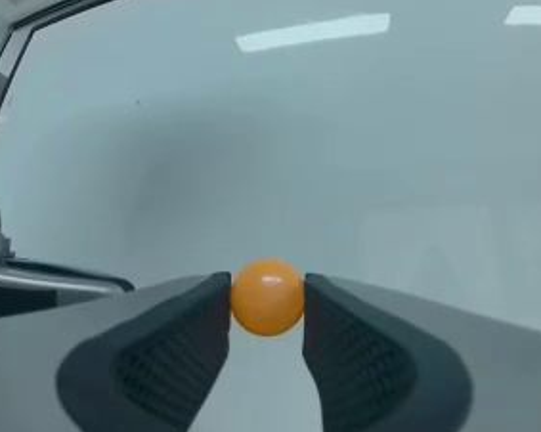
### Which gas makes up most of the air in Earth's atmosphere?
Nitrogen

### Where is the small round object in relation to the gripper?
The round object is between the tips of the gripper's two fingers.

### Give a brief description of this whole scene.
A gripper with two dark fingers holds a smooth orange ball in front of a pale, glossy surface. Bright light reflections show near the top, and part of a dark and silvery object is visible at the left edge.

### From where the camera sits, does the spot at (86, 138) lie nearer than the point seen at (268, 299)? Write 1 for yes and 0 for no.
0

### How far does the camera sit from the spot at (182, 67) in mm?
342

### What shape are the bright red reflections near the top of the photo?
The bright reflections near the top are white rather than red, and the fuller one is a long, thin strip.

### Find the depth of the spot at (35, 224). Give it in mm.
369

